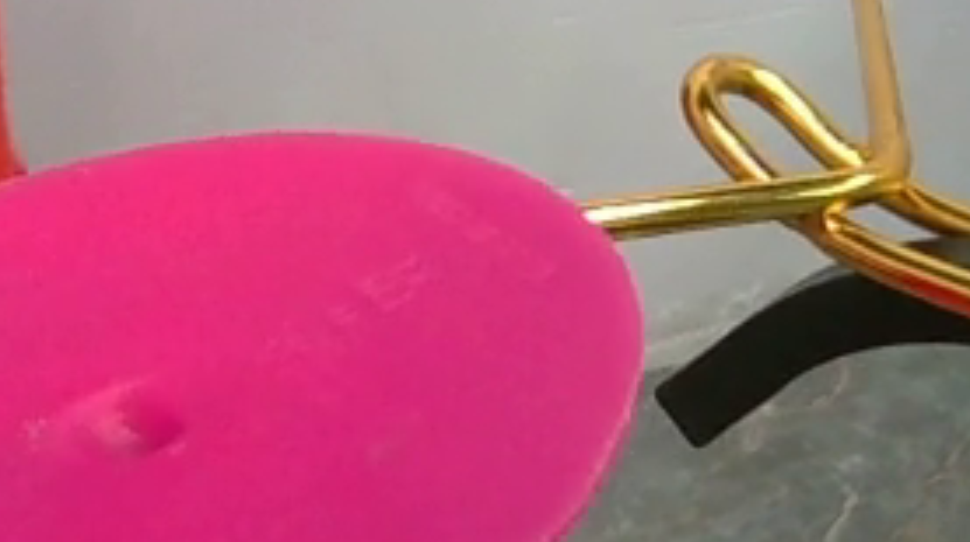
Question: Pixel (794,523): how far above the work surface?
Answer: Relative to the work surface, the height of pixel (794,523) is 0.0 centimetres.

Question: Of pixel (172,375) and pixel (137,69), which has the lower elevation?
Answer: Of pixel (172,375) and pixel (137,69), pixel (137,69) is lower.

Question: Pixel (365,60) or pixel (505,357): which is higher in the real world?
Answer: The one that's higher is pixel (505,357).

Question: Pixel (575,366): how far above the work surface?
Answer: Pixel (575,366) is 29.6 centimetres above the work surface.

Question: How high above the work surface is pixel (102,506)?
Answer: Measured up from the work surface, pixel (102,506) is at 28.8 centimetres.

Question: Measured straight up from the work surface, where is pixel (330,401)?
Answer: Pixel (330,401) is 29.1 centimetres above the work surface.

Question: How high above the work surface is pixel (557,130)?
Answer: Relative to the work surface, the height of pixel (557,130) is 11.8 centimetres.

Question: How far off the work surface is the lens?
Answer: The camera is 34.7 centimetres above the work surface.

